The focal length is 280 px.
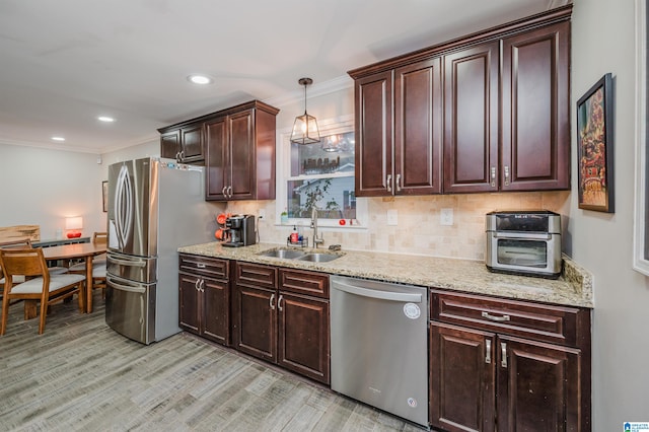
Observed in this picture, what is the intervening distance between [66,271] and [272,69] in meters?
3.91

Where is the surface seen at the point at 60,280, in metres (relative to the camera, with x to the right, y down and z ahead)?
(-3.11, 0.76, 3.29)

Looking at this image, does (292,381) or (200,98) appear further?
(200,98)

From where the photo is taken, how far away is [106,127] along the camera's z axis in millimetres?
4125

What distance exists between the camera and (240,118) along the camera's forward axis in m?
2.94

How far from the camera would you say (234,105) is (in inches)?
121

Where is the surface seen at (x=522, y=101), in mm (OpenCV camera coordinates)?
(1158, -666, 1636)

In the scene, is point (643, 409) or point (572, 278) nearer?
point (643, 409)

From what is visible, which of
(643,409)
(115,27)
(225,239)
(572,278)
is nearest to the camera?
(643,409)

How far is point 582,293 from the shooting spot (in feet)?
4.25

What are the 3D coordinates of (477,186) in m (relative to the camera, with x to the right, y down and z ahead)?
(0.97, -0.19, 1.78)

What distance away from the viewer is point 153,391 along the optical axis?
2033 millimetres

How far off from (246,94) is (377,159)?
1659mm

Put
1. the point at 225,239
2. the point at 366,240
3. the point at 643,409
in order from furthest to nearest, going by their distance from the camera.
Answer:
the point at 225,239 > the point at 366,240 > the point at 643,409

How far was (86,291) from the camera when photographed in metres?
3.61

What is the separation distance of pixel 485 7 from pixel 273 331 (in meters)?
2.61

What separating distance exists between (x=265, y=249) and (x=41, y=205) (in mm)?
5229

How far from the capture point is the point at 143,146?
194 inches

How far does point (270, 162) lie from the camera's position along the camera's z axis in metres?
3.03

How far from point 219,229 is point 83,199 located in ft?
14.4

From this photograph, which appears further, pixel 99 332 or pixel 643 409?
pixel 99 332

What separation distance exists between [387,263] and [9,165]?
259 inches

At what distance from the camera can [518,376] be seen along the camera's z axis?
140 cm
